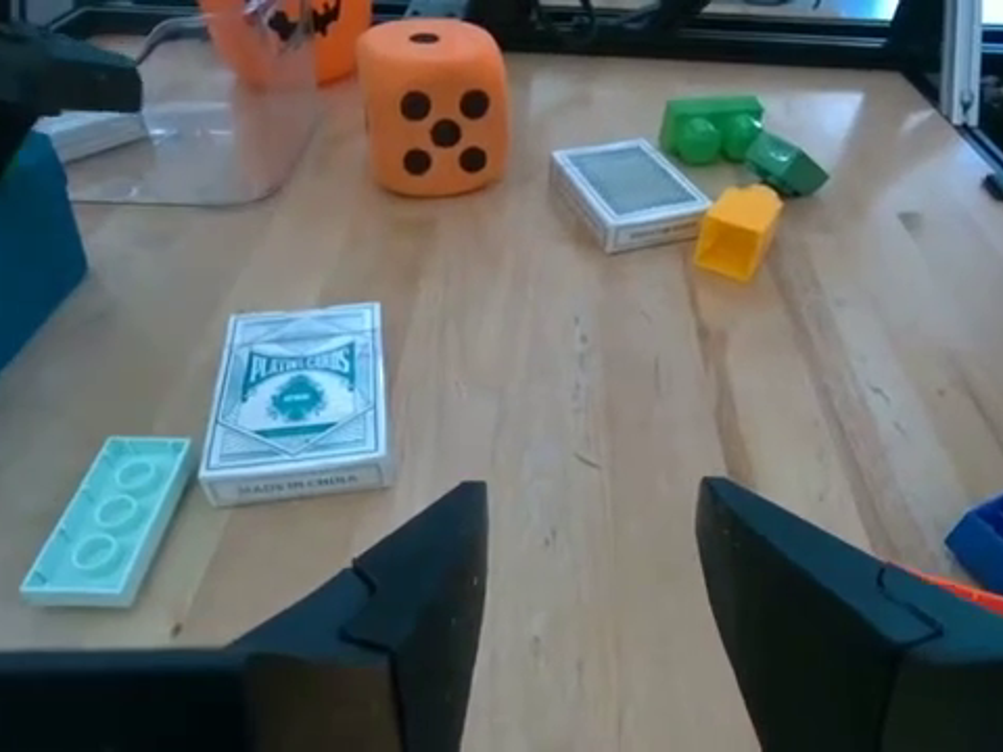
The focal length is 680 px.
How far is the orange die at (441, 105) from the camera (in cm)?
38.2
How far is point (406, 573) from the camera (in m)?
0.073
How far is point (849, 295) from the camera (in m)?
0.354
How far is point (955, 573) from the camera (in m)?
0.237
